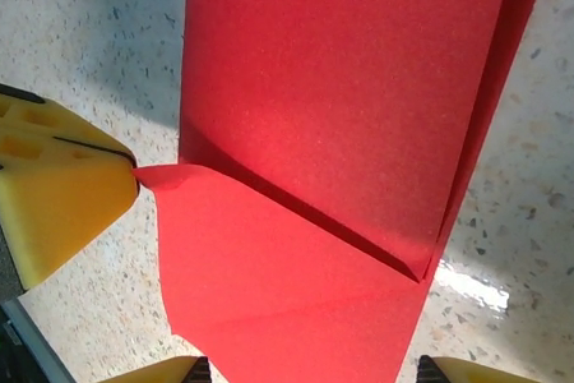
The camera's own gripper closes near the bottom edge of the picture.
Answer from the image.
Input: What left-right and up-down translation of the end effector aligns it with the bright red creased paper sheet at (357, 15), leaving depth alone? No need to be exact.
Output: 9 mm to the right and 60 mm up
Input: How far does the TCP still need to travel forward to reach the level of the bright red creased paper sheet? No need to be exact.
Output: approximately 44 mm
